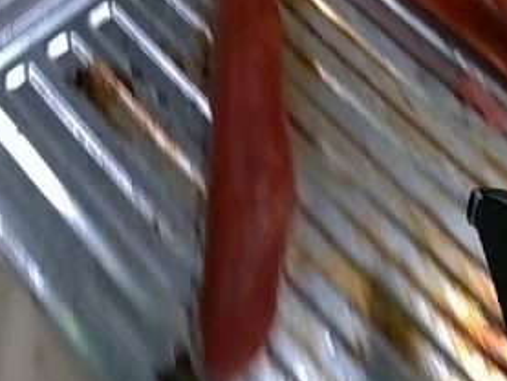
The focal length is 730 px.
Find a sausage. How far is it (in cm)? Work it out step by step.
Pixel: (251, 165)
Edges: (209, 168), (293, 173)
Size in the image = √((293 - 209)² + (173 - 168)²) = 84 px
Physical size ≈ 1.7 cm
Depth = focal length · physical size / size in the image = 730 · 1.7 / 84 = 14.8 cm
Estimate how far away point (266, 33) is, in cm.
15.8
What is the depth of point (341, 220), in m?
0.151
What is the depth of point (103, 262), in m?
0.151
